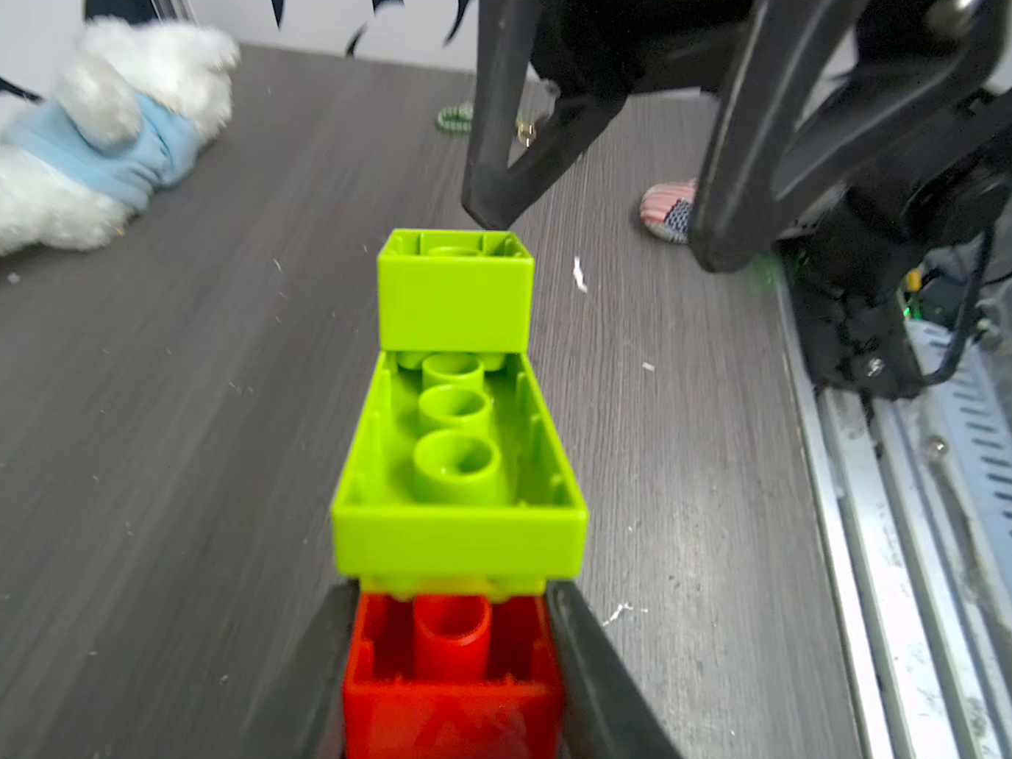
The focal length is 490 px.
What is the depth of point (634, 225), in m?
0.439
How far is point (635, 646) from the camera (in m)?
0.255
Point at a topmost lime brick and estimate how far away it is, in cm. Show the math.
Location: (455, 278)
Edges: (379, 289), (531, 293)
Size in the image = √((531 - 379)² + (293 - 289)²) = 152 px
Actual size ≈ 2.9 cm
Depth = focal length × actual size / size in the image = 490 × 2.9 / 152 = 9.3 cm
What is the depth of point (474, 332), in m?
0.098
